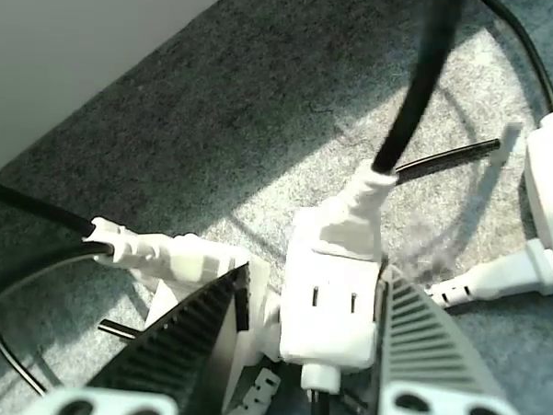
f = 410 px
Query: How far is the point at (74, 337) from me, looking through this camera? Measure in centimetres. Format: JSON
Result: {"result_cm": 18.2}
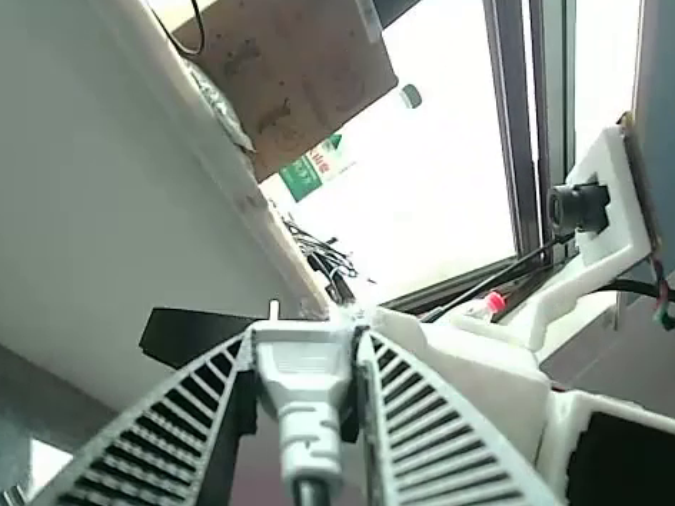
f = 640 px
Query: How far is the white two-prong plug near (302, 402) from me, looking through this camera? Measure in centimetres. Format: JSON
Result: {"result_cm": 11.6}
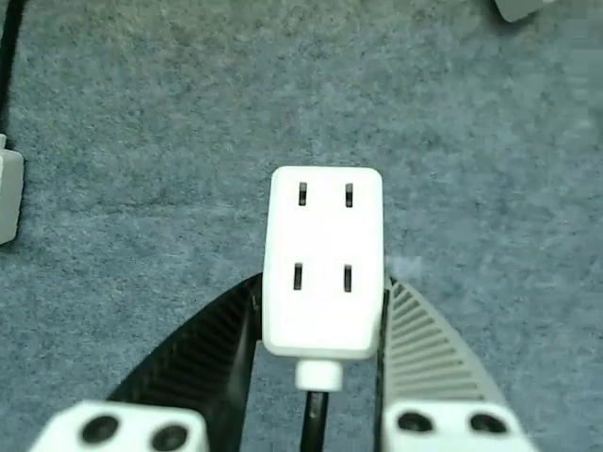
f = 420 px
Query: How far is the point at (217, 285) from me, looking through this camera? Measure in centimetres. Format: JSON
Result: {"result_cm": 23.4}
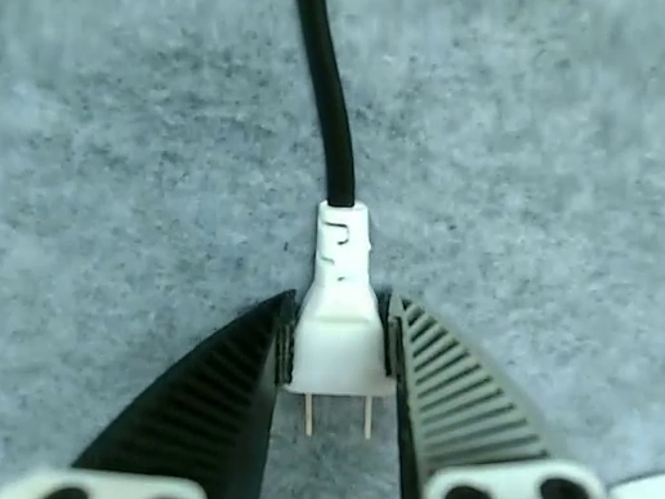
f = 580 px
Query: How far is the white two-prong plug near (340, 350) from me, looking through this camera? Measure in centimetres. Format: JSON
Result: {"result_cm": 12.4}
